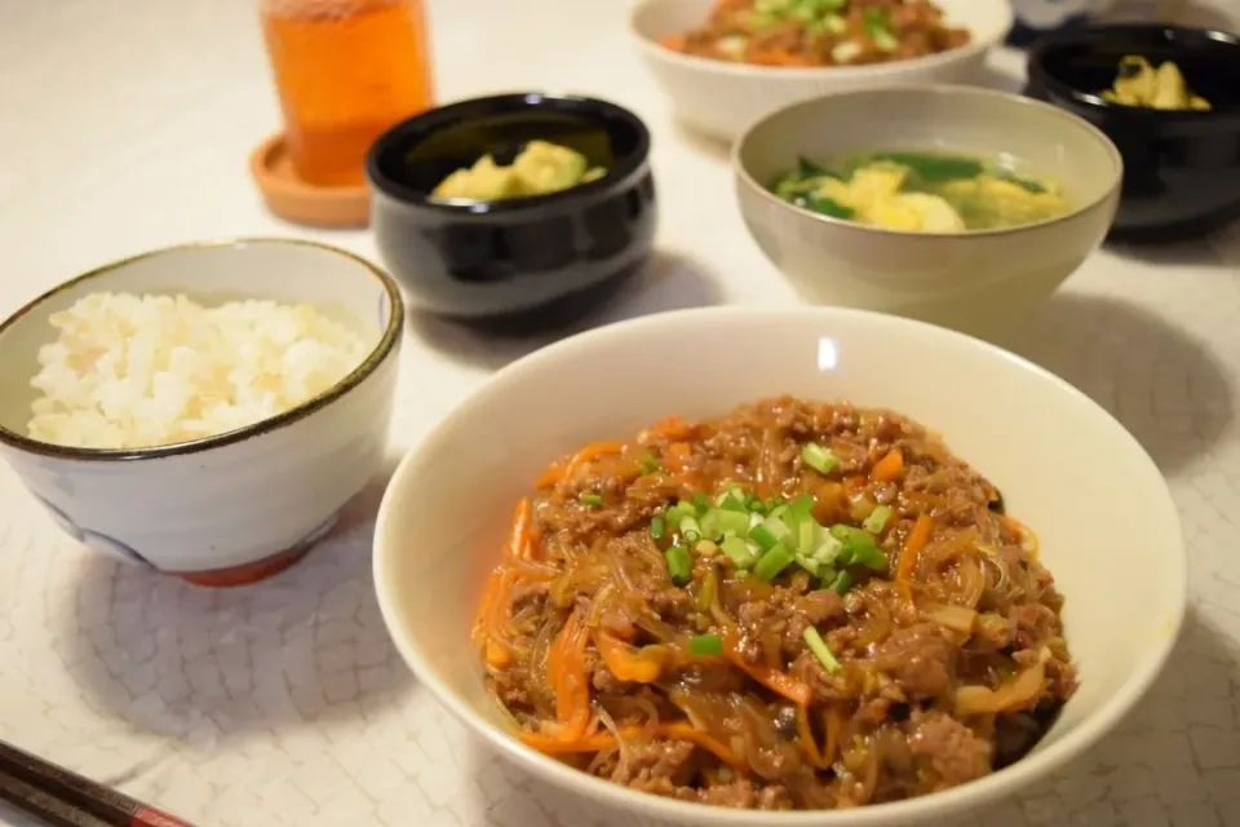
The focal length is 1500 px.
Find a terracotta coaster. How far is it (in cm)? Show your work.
Position in the image: (304, 193)
Opposite edges: (249, 162), (366, 224)
Span in pixels = sqrt((366 - 249)^2 + (224 - 162)^2) = 132 px
True span ≈ 5.2 cm
Depth = focal length * true span / span in pixels = 1500 * 5.2 / 132 = 59.1 cm
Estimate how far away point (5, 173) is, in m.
0.67
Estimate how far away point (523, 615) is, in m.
0.36
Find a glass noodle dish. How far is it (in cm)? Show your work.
Position in the image: (774, 614)
Opposite edges: (485, 598), (1058, 624)
Span in pixels = sqrt((1058 - 485)^2 + (624 - 598)^2) = 574 px
True span ≈ 13.4 cm
Depth = focal length * true span / span in pixels = 1500 * 13.4 / 574 = 35.0 cm
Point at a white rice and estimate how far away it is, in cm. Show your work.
Position in the image: (181, 368)
Opposite edges: (31, 384), (364, 345)
Span in pixels = sqrt((364 - 31)^2 + (384 - 345)^2) = 335 px
True span ≈ 9.2 cm
Depth = focal length * true span / span in pixels = 1500 * 9.2 / 335 = 41.2 cm
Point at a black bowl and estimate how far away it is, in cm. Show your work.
Position in the image: (513, 233)
Opposite edges: (371, 220), (655, 204)
Span in pixels = sqrt((655 - 371)^2 + (220 - 204)^2) = 284 px
True span ≈ 9.2 cm
Depth = focal length * true span / span in pixels = 1500 * 9.2 / 284 = 48.6 cm
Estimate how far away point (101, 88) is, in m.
0.76
